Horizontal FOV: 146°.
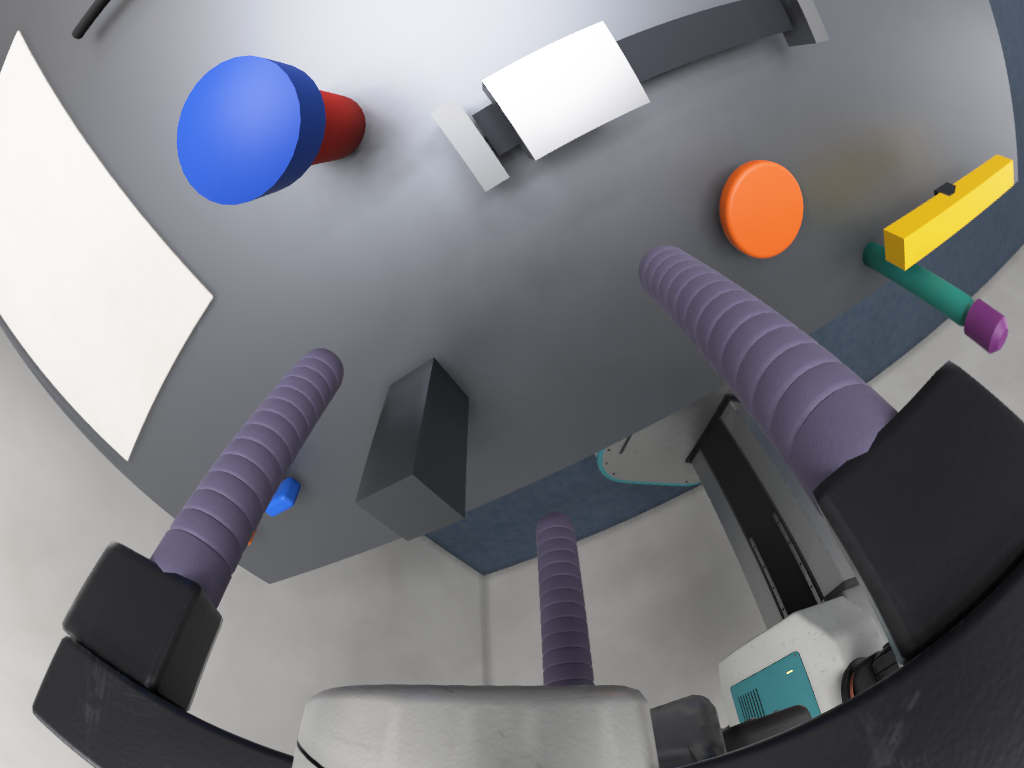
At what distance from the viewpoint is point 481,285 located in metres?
0.294

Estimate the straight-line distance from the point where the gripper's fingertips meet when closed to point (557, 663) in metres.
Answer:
0.093

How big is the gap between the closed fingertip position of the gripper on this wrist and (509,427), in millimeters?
235

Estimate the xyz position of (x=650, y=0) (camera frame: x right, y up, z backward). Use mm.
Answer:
(95, 262, -173)

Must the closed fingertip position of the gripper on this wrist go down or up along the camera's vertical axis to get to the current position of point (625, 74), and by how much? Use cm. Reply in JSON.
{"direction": "up", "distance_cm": 16.1}

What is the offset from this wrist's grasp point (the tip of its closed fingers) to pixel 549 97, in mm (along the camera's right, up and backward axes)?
(19, 146, -21)

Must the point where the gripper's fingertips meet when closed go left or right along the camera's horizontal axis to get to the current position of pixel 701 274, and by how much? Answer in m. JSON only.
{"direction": "right", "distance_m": 0.043}

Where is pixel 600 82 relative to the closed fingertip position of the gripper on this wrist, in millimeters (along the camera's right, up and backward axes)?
(44, 155, -17)

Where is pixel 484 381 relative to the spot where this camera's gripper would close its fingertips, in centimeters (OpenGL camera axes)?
(-2.3, 0.7, -20.2)

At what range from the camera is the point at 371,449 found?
27.1 cm

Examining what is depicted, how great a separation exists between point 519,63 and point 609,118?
5.3 centimetres

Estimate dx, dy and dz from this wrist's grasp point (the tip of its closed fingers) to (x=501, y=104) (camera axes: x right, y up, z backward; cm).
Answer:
(-0.5, 14.1, -2.2)

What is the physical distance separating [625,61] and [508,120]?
0.227 feet

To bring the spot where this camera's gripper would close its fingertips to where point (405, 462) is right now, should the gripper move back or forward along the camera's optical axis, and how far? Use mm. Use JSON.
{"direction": "forward", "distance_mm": 92}

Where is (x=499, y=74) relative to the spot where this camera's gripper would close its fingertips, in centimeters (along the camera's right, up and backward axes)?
(-0.6, 15.4, -1.3)

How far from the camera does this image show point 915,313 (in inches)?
46.54

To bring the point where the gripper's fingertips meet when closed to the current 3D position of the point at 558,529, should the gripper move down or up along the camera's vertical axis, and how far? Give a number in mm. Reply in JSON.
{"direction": "down", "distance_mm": 55}

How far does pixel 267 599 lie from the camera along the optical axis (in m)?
0.879

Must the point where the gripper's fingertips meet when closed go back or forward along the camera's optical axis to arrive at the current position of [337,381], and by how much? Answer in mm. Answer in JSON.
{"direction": "back", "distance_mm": 18}

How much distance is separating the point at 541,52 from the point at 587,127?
1.81 inches
